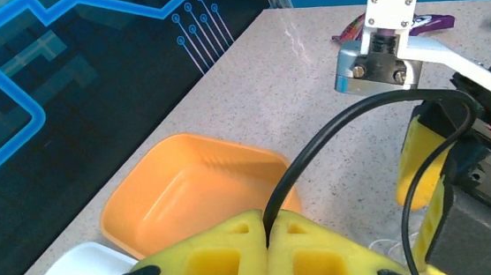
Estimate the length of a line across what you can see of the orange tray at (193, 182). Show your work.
Actual size ~ 22.7 cm
Edge pixels: (100, 220), (269, 150)
Apparent size = sqrt((269 - 100)**2 + (220 - 150)**2) = 183 px
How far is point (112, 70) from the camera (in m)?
0.58
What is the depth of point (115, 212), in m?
0.44
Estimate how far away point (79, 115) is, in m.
0.55
